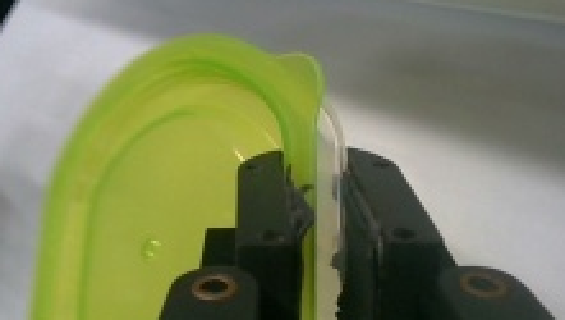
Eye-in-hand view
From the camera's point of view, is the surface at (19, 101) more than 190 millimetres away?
yes

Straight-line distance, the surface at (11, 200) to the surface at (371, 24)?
approx. 234 millimetres

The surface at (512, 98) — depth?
approx. 161 millimetres

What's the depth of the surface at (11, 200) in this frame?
approx. 318 millimetres

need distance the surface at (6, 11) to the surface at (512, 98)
approx. 1217 millimetres

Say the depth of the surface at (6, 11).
approx. 1148 millimetres

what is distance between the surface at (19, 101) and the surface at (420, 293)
approx. 351 millimetres

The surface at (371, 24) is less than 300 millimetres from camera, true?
yes

